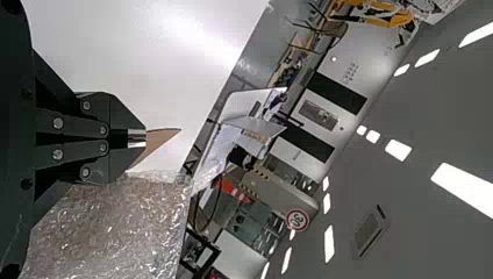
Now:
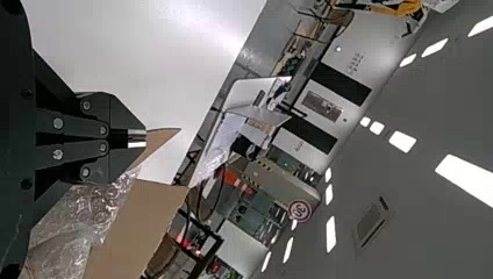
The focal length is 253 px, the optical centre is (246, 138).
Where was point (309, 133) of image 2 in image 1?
[307, 142]
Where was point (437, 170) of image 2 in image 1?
[433, 178]
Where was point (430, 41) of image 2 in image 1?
[423, 51]
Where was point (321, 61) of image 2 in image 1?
[317, 70]
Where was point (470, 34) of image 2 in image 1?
[461, 45]
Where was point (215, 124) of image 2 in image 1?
[211, 135]
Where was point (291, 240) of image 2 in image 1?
[289, 249]
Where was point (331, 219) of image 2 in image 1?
[330, 228]
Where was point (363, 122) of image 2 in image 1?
[359, 131]
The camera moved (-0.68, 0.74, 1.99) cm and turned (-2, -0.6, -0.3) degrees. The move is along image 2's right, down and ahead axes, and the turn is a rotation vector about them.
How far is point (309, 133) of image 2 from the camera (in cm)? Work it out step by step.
Match in image 1: (307, 142)
Lens distortion: small
With the camera's turn undone = (307, 142) rotated by (2, 0.6, 0.3) degrees = (310, 133)
Disparity in x = 310 - 309 = 1 px, too small to triangulate
Estimated depth ~ 1020.8 cm
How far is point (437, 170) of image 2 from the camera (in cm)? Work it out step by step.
Match in image 1: (433, 178)
Lens distortion: small
With the camera's turn undone = (433, 178) rotated by (2, 0.6, 0.3) degrees = (436, 170)
Disparity in x = 436 - 437 = -1 px, too small to triangulate
Estimated depth ~ 310.5 cm
